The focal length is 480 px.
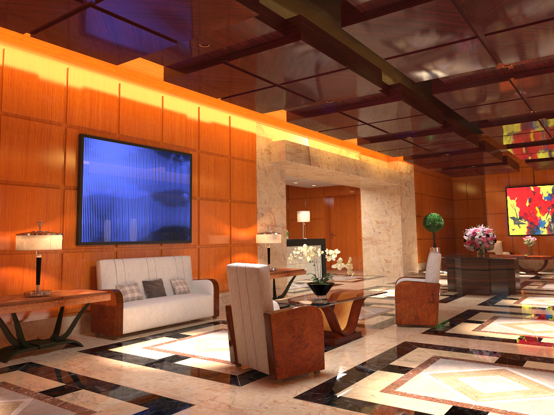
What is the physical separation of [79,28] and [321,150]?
6.81 m

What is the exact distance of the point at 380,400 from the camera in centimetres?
348

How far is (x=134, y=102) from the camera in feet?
23.2

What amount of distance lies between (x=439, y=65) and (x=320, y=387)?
4116 mm

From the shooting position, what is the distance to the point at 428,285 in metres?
6.18

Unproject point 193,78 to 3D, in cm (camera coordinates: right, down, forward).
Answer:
(-109, -144, 626)

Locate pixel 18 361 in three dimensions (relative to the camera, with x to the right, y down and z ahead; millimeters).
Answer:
(-2583, 1727, 4783)

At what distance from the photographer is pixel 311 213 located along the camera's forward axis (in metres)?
17.9

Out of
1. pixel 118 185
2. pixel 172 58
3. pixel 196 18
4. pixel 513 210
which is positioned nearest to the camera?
pixel 196 18

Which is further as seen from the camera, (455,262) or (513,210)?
(513,210)

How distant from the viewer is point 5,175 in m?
5.50

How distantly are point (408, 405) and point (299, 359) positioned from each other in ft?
3.21

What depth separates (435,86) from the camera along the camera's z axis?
716 cm

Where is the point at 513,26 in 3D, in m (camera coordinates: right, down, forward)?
(2.40, -1.64, 4.86)

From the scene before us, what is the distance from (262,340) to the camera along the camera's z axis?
400 centimetres

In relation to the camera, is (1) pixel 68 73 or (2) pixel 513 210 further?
(2) pixel 513 210

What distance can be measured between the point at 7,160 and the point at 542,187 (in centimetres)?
1643

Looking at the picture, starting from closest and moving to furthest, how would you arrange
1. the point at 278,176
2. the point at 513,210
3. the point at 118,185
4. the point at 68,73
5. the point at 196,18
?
the point at 196,18 → the point at 68,73 → the point at 118,185 → the point at 278,176 → the point at 513,210

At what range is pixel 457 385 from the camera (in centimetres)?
379

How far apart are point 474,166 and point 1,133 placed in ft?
43.8

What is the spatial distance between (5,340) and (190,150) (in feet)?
12.6

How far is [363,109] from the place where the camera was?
7.96m

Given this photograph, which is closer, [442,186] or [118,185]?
[118,185]
